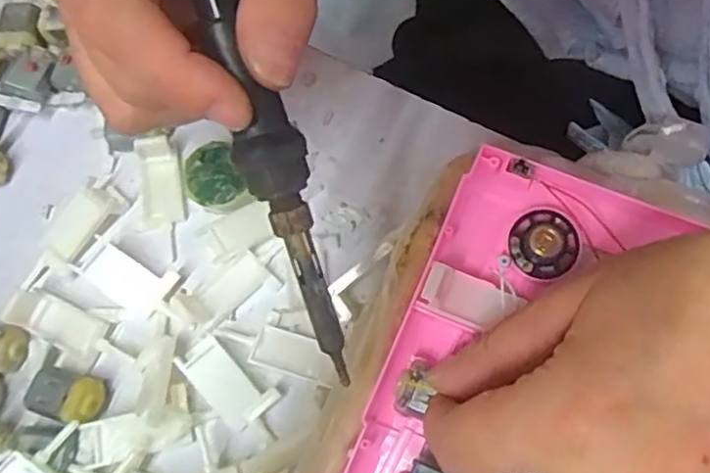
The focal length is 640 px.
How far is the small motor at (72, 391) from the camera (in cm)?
26.6
